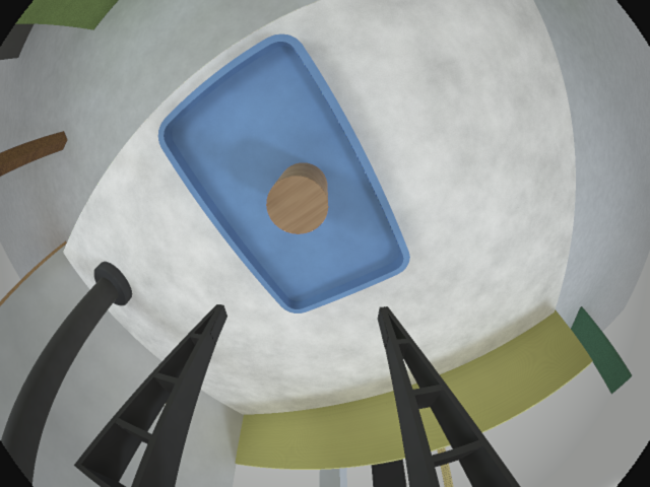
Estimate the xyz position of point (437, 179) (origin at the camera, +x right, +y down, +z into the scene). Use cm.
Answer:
(12.3, -7.0, 23.2)

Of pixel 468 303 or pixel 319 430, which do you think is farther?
pixel 319 430

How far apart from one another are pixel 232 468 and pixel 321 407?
0.339m

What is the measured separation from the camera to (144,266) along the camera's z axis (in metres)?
0.291

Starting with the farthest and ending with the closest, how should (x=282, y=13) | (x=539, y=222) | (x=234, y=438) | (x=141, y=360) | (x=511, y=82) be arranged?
1. (x=282, y=13)
2. (x=234, y=438)
3. (x=141, y=360)
4. (x=539, y=222)
5. (x=511, y=82)

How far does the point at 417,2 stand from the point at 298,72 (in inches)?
5.97

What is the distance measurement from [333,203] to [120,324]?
0.547 metres

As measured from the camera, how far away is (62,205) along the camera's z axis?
0.848 m

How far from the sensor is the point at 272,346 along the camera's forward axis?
0.371m

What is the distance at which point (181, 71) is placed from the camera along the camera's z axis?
2.027ft

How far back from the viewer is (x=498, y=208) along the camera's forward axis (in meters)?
0.246

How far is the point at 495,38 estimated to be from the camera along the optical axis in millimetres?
141

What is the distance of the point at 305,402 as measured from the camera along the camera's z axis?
495mm

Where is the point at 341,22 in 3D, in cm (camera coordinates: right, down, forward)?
(1.6, -20.8, 15.4)

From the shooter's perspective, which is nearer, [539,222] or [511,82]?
[511,82]

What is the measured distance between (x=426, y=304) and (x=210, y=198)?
324 millimetres

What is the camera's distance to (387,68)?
0.177 m

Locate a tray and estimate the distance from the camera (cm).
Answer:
[252, 150], 21.6 cm

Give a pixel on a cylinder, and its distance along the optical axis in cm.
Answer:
(299, 199), 18.1 cm
